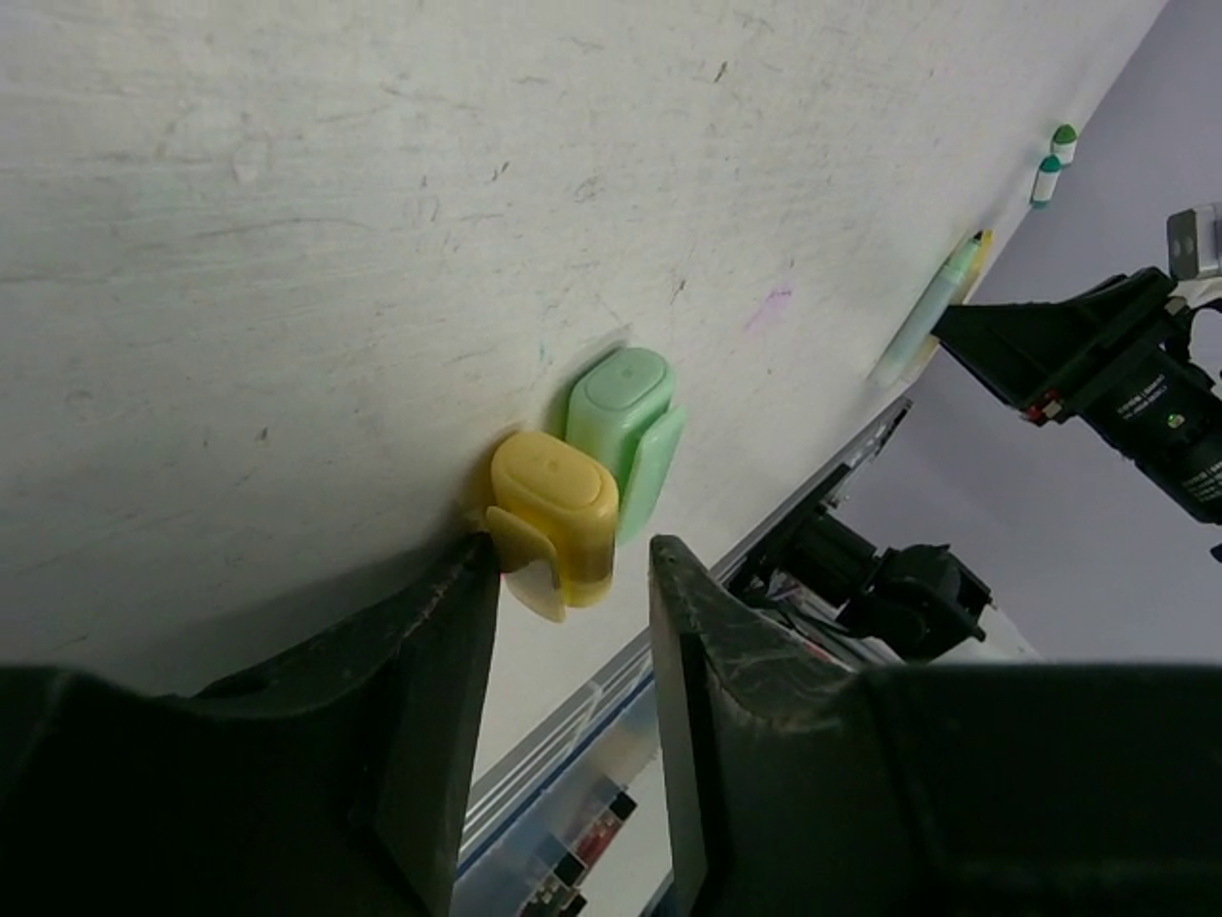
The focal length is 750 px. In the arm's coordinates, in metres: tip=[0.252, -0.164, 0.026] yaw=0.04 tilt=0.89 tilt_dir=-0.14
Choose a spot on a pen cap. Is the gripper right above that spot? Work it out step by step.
Pen cap: at (625, 425)
Spot straight below the gripper: (569, 550)
Gap right in the image ≈ 0.018 m
Gap up in the image ≈ 0.023 m
Image right, in the arm's axes = (cos(yaw), sin(yaw)) = (cos(0.04), sin(0.04)) = (0.999, 0.040)
Image up, in the arm's axes = (-sin(yaw), cos(yaw)) = (-0.040, 0.999)
Move = gap right × image right + gap up × image up = 0.018 × (0.999, 0.040) + 0.023 × (-0.040, 0.999) = (0.017, 0.024) m
New position = tip + move = (0.252, -0.164) + (0.017, 0.024) = (0.269, -0.140) m
Length of the move = √(0.017² + 0.024²) = 0.029 m
Lined up (within 0.02 m)? 0.029 ≥ 0.02, so no
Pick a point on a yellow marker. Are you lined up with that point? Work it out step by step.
Yellow marker: at (554, 520)
Spot straight below the gripper: (569, 550)
Gap right in the image ≈ -0.006 m
Gap up in the image ≈ 0.024 m
Image right, in the arm's axes = (cos(yaw), sin(yaw)) = (cos(0.04), sin(0.04)) = (0.999, 0.040)
Image up, in the arm's axes = (-sin(yaw), cos(yaw)) = (-0.040, 0.999)
Move = gap right × image right + gap up × image up = -0.006 × (0.999, 0.040) + 0.024 × (-0.040, 0.999) = (-0.007, 0.024) m
New position = tip + move = (0.252, -0.164) + (-0.007, 0.024) = (0.245, -0.140) m
Length of the move = √((-0.007)² + 0.024²) = 0.025 m
Lined up (within 0.02 m)? 0.025 ≥ 0.02, so no
